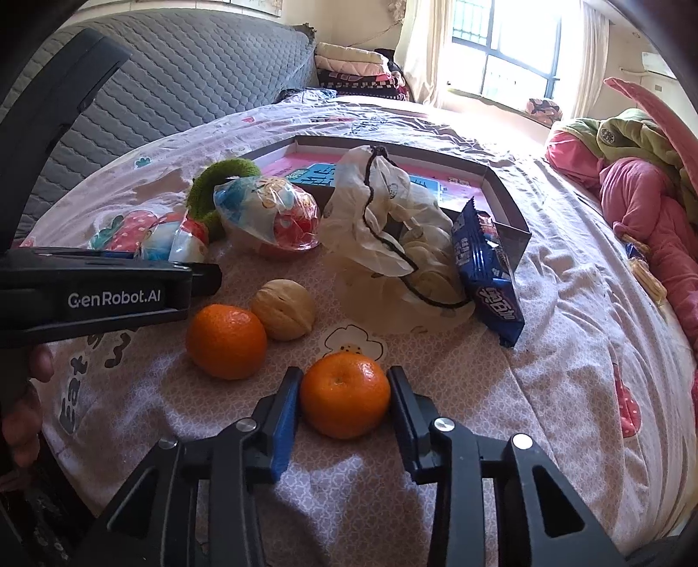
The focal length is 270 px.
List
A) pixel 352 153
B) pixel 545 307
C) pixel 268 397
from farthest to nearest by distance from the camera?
pixel 545 307 > pixel 352 153 > pixel 268 397

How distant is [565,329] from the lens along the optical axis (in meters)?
0.142

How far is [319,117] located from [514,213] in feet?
1.879

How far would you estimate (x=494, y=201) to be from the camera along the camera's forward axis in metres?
0.258

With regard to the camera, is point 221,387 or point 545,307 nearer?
point 221,387

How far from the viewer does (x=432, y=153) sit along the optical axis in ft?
1.074

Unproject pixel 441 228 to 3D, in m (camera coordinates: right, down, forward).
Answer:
(0.058, -0.046, 0.150)

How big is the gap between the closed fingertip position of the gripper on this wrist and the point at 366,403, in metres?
0.035

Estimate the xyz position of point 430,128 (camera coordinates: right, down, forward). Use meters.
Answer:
(0.229, -0.485, 0.590)

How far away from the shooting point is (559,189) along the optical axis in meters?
0.385

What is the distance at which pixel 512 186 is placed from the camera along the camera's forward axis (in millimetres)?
353

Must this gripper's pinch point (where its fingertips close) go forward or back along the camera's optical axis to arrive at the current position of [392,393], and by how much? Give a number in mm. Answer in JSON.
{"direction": "back", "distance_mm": 29}

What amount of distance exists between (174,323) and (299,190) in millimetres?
110

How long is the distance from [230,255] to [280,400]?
0.401 ft

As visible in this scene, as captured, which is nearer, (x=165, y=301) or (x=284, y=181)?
(x=165, y=301)

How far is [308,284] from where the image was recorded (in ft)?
0.524

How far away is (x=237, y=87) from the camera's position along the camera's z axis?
2.541 feet

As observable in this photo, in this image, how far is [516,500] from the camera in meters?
0.044

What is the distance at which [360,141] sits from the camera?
347 millimetres

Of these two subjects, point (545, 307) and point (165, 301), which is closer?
point (165, 301)

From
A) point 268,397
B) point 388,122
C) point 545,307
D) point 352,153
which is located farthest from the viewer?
point 388,122

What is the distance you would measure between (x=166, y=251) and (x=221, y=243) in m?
0.067

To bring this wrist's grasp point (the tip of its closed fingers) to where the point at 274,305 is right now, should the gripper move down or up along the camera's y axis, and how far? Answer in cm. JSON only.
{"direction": "up", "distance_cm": 3.7}

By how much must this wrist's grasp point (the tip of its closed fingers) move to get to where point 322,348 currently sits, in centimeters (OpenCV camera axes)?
(-1.4, -1.4, 0.7)

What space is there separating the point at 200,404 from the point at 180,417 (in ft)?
0.039

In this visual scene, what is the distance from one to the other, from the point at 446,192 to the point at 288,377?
0.274 meters

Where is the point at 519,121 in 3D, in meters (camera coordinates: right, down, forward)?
(1.796, -1.903, 1.844)
